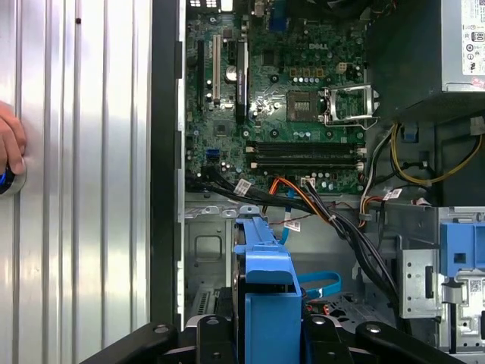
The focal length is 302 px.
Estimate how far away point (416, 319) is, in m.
0.291
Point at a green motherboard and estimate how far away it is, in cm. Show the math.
Pixel: (295, 99)
Edge pixels: (271, 182), (279, 31)
Span in the image = √((279 - 271)² + (182 - 31)²) = 151 px
Real span ≈ 20.7 cm
Distance = focal length × real span / span in the image = 302 × 20.7 / 151 = 41.4 cm
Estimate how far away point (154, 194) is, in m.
0.242
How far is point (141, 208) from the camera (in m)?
0.414
